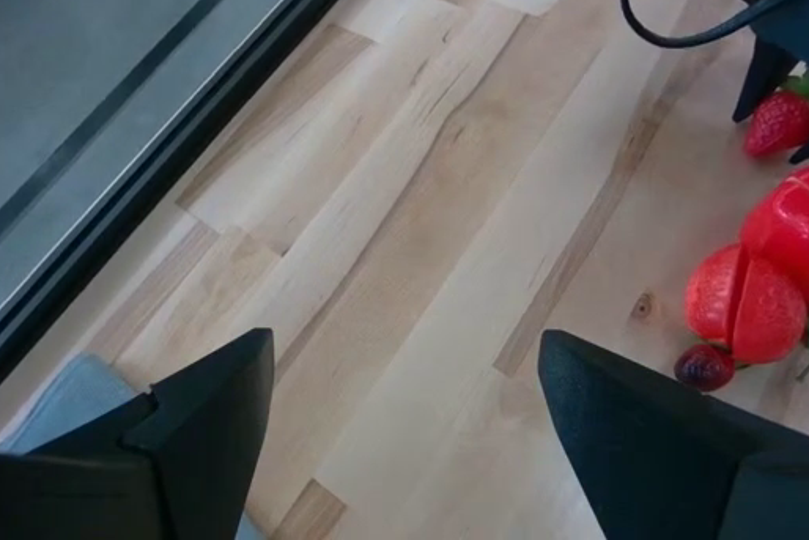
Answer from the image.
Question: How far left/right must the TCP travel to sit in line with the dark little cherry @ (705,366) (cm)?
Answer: 14.3cm right

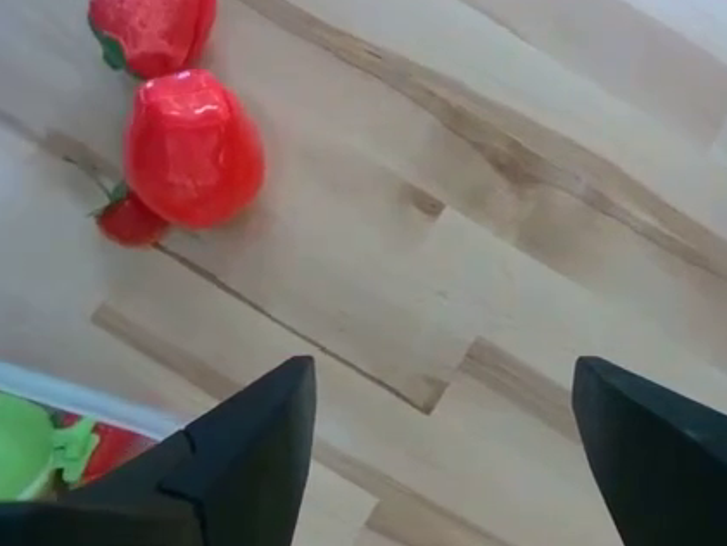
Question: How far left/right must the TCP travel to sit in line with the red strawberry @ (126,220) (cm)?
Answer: 13.2cm left

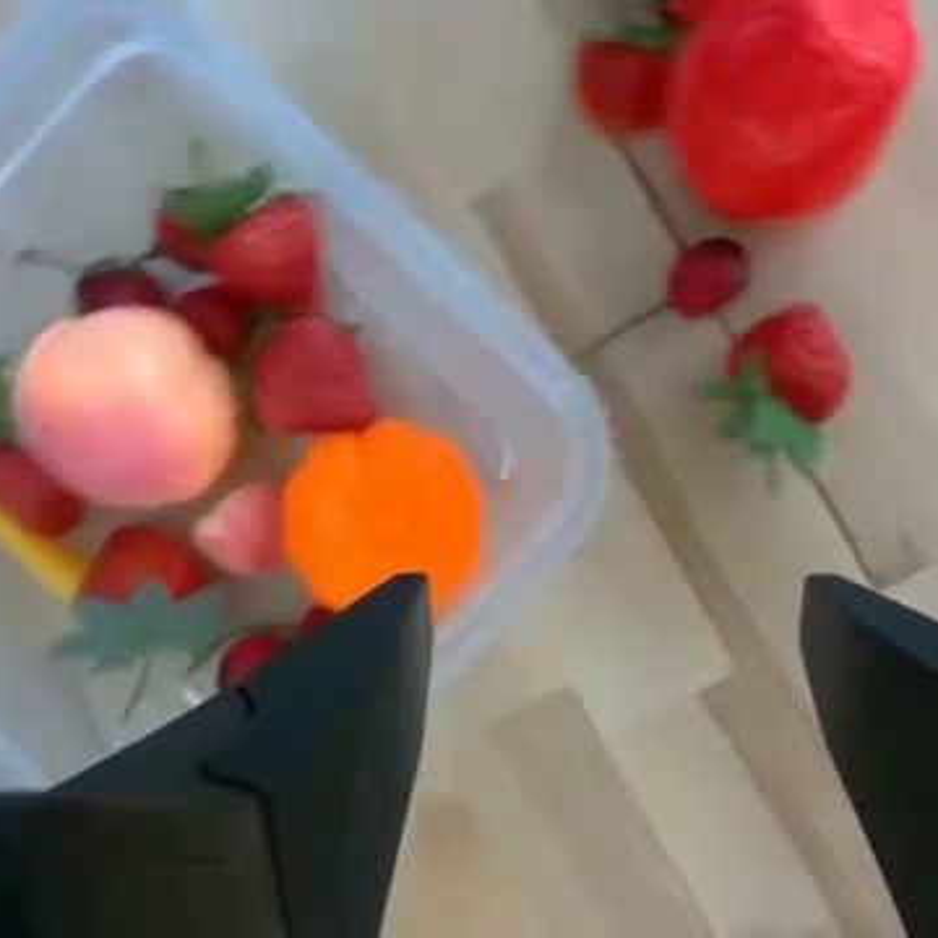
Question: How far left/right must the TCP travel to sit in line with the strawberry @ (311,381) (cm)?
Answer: 7.5cm left

